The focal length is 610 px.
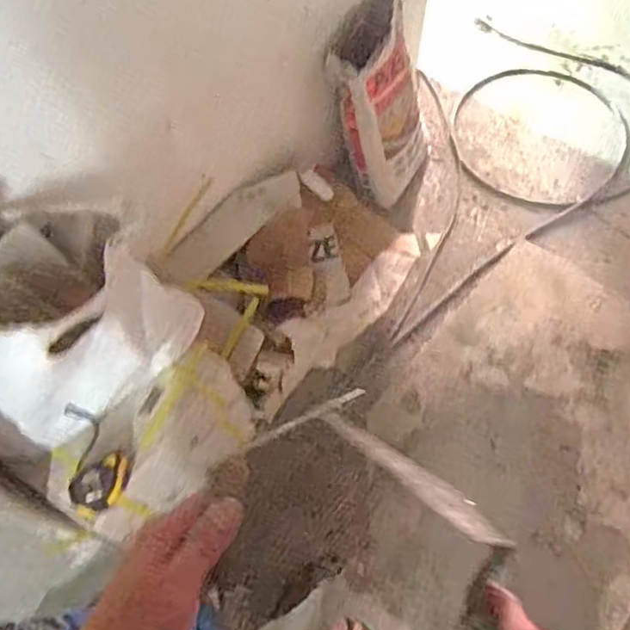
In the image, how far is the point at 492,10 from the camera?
209.3cm

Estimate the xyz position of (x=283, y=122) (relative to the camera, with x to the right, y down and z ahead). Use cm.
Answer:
(-7.6, -47.1, 145.5)

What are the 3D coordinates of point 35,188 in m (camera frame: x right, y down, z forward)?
(-0.399, -0.184, 0.893)

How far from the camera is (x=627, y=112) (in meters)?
1.865

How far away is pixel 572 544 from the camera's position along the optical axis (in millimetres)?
1360

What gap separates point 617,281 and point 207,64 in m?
1.222

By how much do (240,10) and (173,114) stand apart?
0.262m

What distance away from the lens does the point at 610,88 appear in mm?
1916

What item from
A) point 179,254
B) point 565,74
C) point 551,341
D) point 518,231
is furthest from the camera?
point 565,74

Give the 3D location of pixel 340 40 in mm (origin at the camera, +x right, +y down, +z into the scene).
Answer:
(60, -659, 1396)

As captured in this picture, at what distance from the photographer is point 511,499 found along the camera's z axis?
4.626 ft

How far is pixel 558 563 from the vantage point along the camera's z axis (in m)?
1.357

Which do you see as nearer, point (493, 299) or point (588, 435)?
point (588, 435)

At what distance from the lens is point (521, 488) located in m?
1.412

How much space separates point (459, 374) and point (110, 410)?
84.8 cm

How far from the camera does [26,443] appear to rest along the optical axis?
97.7 cm

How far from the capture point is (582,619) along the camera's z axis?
1.322 metres

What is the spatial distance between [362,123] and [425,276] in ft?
1.496

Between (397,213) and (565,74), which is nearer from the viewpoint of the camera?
(397,213)

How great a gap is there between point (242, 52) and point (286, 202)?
349mm

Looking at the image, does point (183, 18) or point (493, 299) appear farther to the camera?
point (493, 299)

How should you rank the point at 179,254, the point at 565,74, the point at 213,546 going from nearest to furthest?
1. the point at 213,546
2. the point at 179,254
3. the point at 565,74

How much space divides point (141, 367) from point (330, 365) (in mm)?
465
